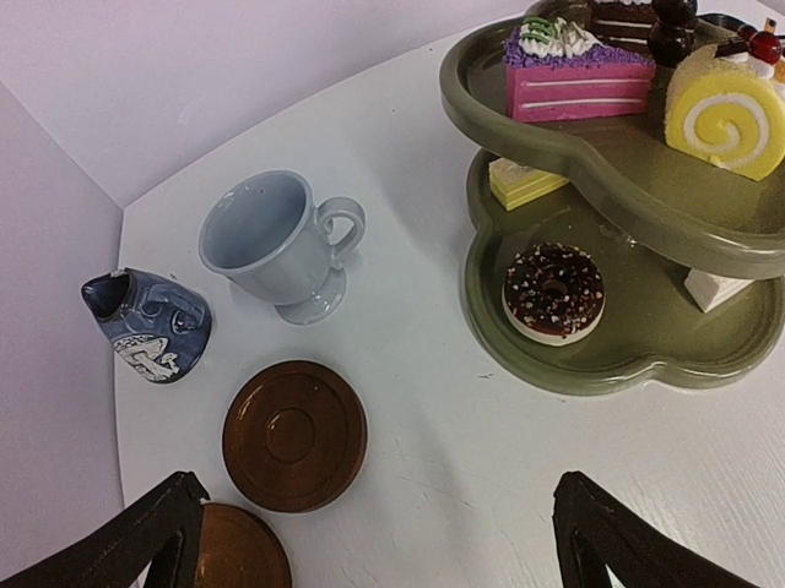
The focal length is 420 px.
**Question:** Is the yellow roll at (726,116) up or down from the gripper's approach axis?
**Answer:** Up.

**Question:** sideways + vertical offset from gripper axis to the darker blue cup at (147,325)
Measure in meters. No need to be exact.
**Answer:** Left 0.18 m, down 0.07 m.

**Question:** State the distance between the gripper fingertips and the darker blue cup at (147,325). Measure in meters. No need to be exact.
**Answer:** 0.27 m.

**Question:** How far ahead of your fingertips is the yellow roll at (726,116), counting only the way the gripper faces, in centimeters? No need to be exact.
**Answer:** 8 cm.

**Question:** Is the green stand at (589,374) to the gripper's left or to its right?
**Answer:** Right.

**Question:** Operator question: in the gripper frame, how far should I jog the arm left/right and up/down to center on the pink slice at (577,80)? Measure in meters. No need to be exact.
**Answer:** Right 0.08 m, up 0.10 m.

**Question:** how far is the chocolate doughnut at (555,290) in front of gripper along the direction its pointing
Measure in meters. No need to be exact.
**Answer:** 0.16 m.

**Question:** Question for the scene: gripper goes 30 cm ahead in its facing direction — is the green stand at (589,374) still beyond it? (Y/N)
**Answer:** N.

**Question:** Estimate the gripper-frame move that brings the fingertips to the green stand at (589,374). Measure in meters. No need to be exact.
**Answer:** Right 0.13 m, down 0.06 m, forward 0.13 m.

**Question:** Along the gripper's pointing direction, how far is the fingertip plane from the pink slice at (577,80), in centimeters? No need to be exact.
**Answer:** 11 cm.

